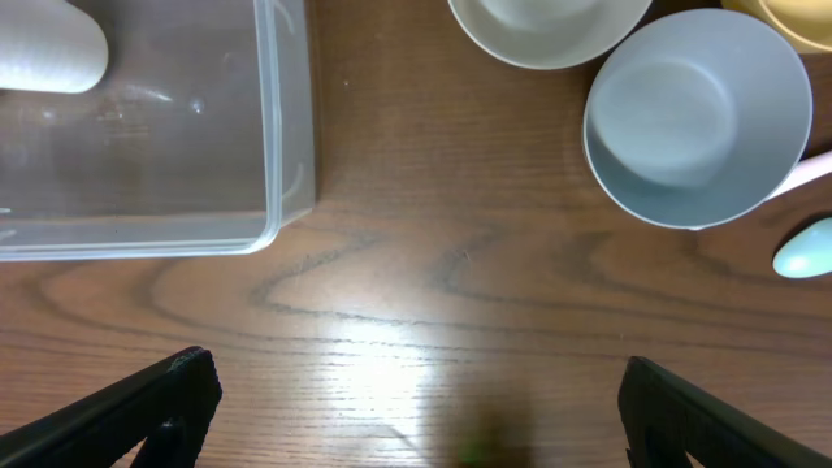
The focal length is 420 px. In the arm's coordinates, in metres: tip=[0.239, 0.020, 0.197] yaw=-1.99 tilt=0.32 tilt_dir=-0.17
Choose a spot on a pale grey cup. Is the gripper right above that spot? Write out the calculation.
Pale grey cup: at (697, 117)
Spot straight below the gripper: (438, 246)
Error right in the image ≈ 0.168 m
Error up in the image ≈ 0.089 m
Image right, in the arm's axes = (cos(yaw), sin(yaw)) = (cos(-1.99), sin(-1.99)) = (-0.407, -0.913)
Image up, in the arm's axes = (-sin(yaw), cos(yaw)) = (0.913, -0.407)
Move = error right * image right + error up * image up = 0.168 * (-0.407, -0.913) + 0.089 * (0.913, -0.407) = (0.013, -0.190) m
New position = tip + move = (0.239, 0.020) + (0.013, -0.190) = (0.252, -0.170) m
Distance to move = sqrt(0.013^2 + (-0.190)^2) = 0.190 m
Lined up (within 0.02 m)? 0.190 >= 0.02, so no
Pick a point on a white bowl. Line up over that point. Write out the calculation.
White bowl: at (544, 34)
Spot straight below the gripper: (438, 246)
Error right in the image ≈ 0.068 m
Error up in the image ≈ 0.143 m
Image right, in the arm's axes = (cos(yaw), sin(yaw)) = (cos(-1.99), sin(-1.99)) = (-0.407, -0.913)
Image up, in the arm's axes = (-sin(yaw), cos(yaw)) = (0.913, -0.407)
Move = error right * image right + error up * image up = 0.068 * (-0.407, -0.913) + 0.143 * (0.913, -0.407) = (0.103, -0.120) m
New position = tip + move = (0.239, 0.020) + (0.103, -0.120) = (0.342, -0.100) m
Distance to move = sqrt(0.103^2 + (-0.120)^2) = 0.158 m
Already lined up (within 0.02 m)? 0.158 >= 0.02, so no
